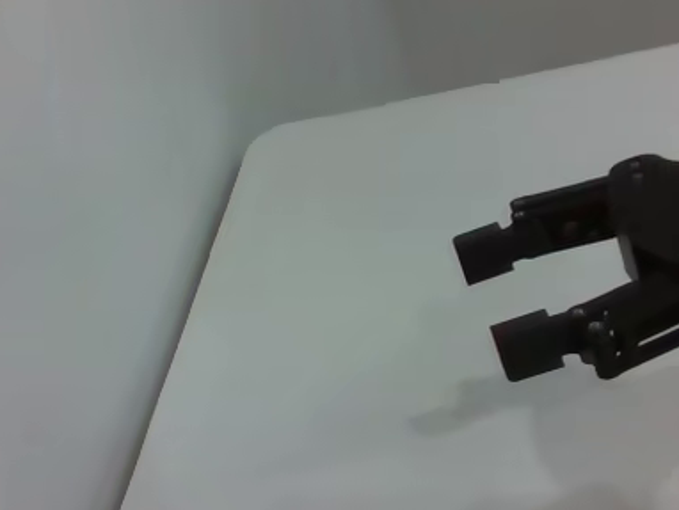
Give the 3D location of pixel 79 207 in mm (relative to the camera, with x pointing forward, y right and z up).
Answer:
(514, -125, 23)

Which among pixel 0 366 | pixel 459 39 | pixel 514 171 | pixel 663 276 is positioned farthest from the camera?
pixel 459 39

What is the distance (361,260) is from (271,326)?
63mm

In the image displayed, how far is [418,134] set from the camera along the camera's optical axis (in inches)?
26.06

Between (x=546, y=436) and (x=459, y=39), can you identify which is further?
(x=459, y=39)

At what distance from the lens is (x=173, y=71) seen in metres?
0.630

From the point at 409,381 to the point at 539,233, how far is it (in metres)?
0.116

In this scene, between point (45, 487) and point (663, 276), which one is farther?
point (45, 487)

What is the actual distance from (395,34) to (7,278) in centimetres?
57.5

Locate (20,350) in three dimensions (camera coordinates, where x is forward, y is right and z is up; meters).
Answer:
(0.456, -0.137, -0.041)

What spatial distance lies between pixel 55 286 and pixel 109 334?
0.172 ft

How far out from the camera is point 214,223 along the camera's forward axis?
26.23 inches

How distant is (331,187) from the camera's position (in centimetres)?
64.0

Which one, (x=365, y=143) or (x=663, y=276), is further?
(x=365, y=143)

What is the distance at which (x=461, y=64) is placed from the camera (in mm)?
969

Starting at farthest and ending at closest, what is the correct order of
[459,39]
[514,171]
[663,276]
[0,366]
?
[459,39] > [514,171] > [0,366] > [663,276]

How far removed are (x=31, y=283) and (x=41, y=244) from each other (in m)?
0.021

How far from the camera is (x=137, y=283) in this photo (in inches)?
22.29

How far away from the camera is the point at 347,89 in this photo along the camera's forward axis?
96.1 cm

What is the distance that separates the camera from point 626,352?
0.350 m

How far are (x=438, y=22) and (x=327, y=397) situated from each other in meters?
0.526

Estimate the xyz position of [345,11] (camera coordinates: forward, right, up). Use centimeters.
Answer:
(96.0, 0.5, 21.3)

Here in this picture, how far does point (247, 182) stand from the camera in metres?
0.667
